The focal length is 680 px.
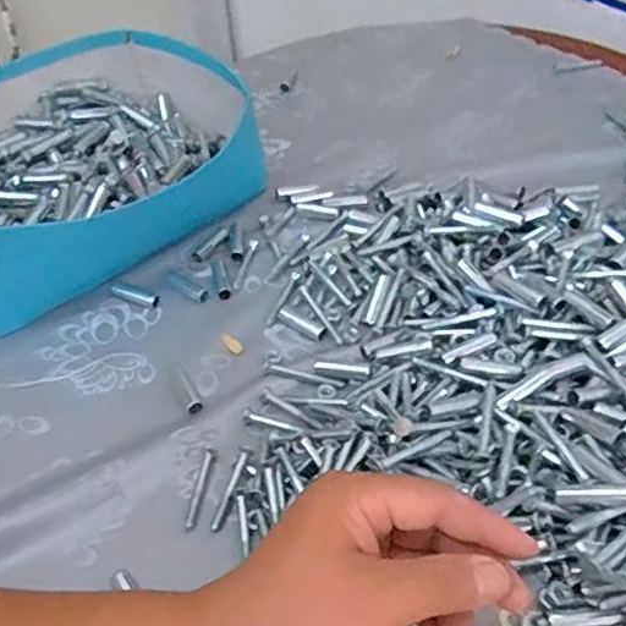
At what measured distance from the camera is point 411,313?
1.698 feet

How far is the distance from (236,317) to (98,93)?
12.03 inches

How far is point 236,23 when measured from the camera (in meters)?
1.369

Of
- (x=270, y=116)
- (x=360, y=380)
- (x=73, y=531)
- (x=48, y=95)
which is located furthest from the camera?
(x=270, y=116)

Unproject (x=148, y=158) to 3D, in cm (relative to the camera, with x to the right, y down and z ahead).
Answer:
(-14.3, -13.1, 59.4)

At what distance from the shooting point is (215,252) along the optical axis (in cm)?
57.5

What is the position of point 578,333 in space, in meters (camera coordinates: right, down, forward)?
(0.177, 0.016, 0.480)

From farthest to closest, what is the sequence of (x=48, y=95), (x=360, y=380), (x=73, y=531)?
(x=48, y=95)
(x=360, y=380)
(x=73, y=531)

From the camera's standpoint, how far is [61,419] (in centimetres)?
45.2

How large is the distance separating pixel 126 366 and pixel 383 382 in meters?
0.185

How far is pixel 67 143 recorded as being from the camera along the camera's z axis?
1.992ft

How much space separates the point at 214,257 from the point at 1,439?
0.740 feet

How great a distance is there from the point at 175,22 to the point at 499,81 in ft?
2.744

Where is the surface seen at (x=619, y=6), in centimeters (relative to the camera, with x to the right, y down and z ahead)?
(33.3, -33.3, 83.1)

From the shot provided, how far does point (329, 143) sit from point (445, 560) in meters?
0.508

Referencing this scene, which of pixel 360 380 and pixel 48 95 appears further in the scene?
pixel 48 95

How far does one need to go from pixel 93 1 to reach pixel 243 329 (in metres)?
1.031

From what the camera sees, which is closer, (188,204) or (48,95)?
(188,204)

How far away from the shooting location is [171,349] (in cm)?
50.3

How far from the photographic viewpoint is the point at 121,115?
654 mm

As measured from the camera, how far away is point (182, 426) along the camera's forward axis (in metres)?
0.443

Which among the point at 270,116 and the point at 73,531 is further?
the point at 270,116

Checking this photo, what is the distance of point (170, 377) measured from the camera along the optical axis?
1.570 feet
